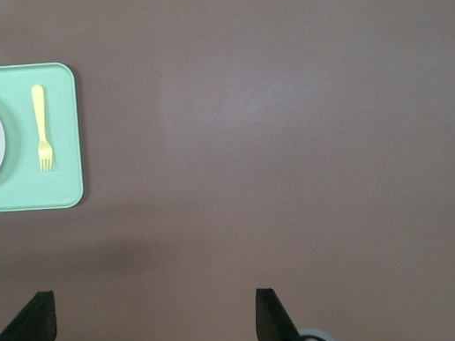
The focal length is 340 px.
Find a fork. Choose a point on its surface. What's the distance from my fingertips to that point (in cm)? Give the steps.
Where the fingertips would meet: pixel (156, 294), depth ≈ 16.4 cm
Fork: pixel (46, 151), depth ≈ 62.8 cm
Ahead = object depth - fingertip depth = 62.8 - 16.4 = 46.4 cm
Right of the fingertips ≈ -23.3 cm
Down from the fingertips ≈ -9.4 cm
Total distance = sqrt(ahead^2 + right^2 + down^2) = sqrt(46.4^2 + (-23.3)^2 + (-9.4)^2) = 52.8 cm
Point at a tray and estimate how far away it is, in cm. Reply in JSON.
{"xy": [20, 187], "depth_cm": 63.5}
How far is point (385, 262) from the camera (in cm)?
63.5
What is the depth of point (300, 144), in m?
0.623
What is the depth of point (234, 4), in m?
0.607
